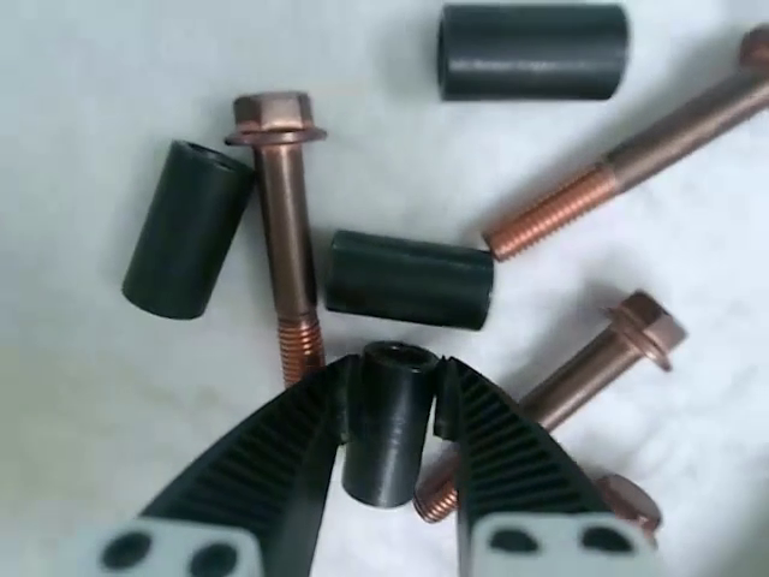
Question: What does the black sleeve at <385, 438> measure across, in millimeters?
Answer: 17 mm

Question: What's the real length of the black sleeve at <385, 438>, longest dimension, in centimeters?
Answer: 3.6 cm

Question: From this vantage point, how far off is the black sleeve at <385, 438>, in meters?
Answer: 0.114 m

